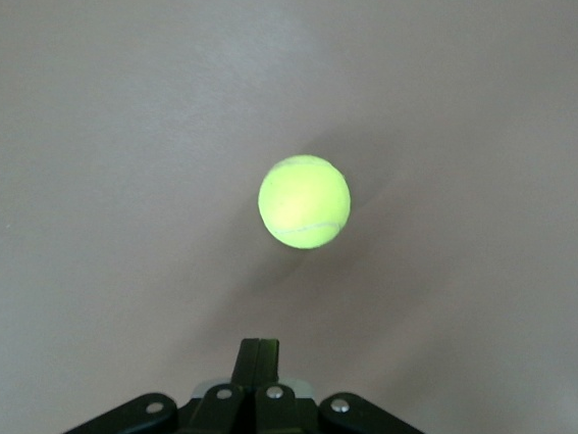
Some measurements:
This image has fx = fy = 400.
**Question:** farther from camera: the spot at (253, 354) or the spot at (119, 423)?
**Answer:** The spot at (253, 354)

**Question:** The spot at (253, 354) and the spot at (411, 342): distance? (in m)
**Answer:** Approximately 0.253 m

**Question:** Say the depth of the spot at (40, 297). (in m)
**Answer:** Approximately 0.324 m

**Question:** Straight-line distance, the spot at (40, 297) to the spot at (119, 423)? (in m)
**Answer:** Approximately 0.275 m

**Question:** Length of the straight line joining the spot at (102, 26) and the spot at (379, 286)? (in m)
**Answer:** Approximately 0.305 m

